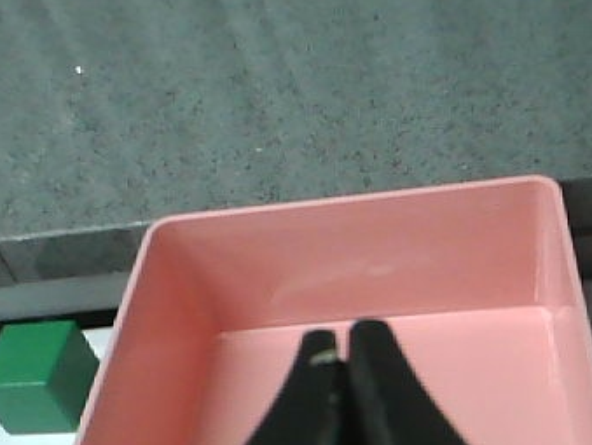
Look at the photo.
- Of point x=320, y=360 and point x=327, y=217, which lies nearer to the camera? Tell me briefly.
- It looks like point x=320, y=360 is nearer.
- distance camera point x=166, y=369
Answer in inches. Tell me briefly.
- Maybe 19.2 inches.
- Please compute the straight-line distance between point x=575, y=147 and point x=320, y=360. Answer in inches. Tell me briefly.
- About 16.3 inches, straight-line.
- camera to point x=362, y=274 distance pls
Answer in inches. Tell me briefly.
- Close to 20.2 inches.
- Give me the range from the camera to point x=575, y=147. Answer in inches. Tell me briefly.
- The camera is 19.0 inches from point x=575, y=147.
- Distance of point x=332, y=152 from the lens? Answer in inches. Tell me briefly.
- Looks like 21.2 inches.
